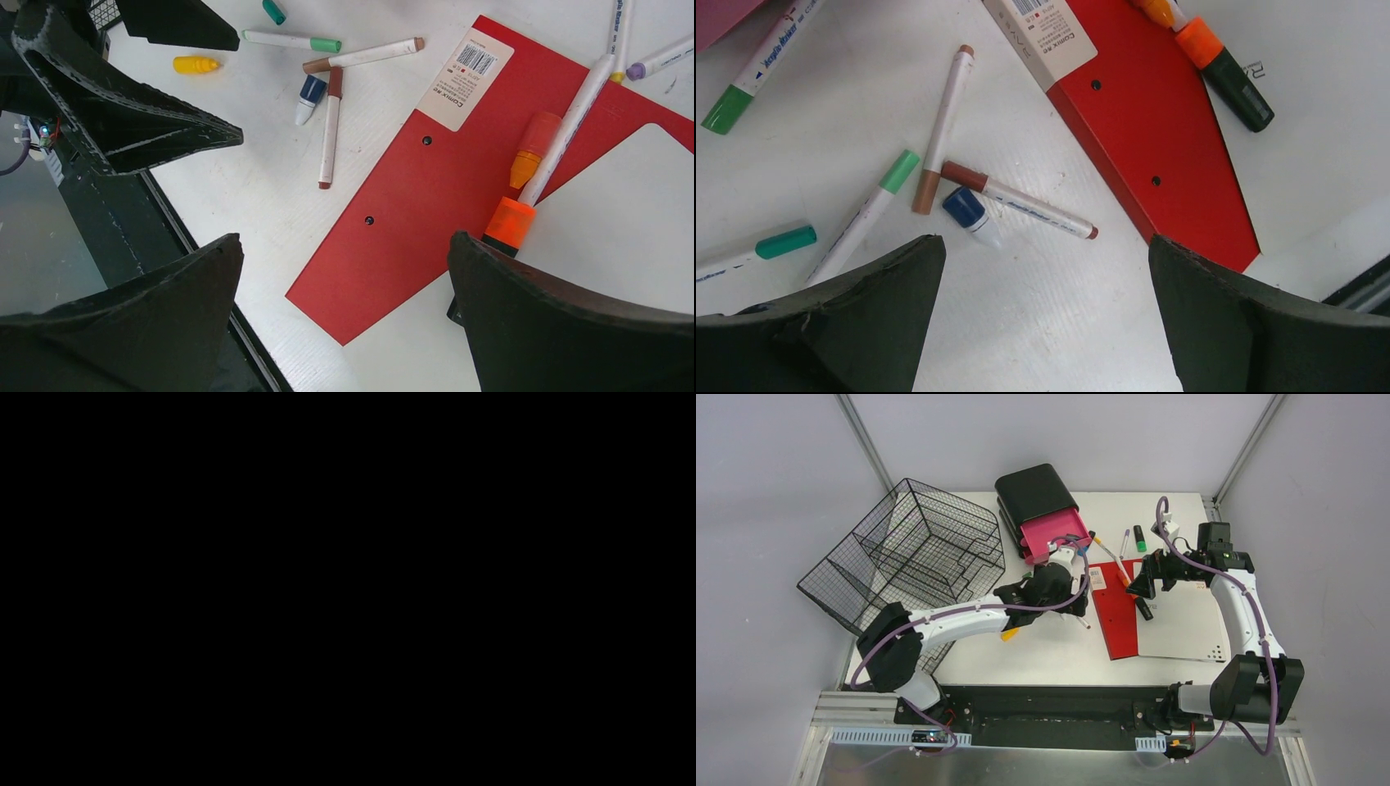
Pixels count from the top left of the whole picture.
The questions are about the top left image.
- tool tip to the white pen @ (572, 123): 8.3 in
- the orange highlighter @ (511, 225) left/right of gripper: right
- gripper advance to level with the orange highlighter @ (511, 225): 2.8 in
